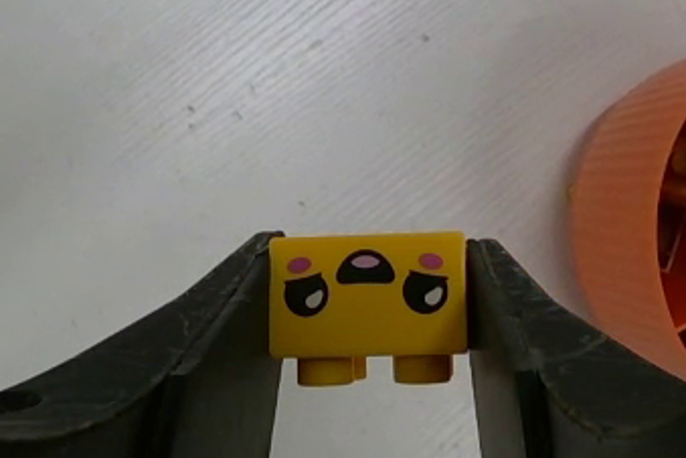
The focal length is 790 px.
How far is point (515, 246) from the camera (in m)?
0.343
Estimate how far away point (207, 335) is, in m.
0.095
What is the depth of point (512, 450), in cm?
7.9
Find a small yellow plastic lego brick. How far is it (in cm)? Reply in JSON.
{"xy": [355, 296], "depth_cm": 12.7}
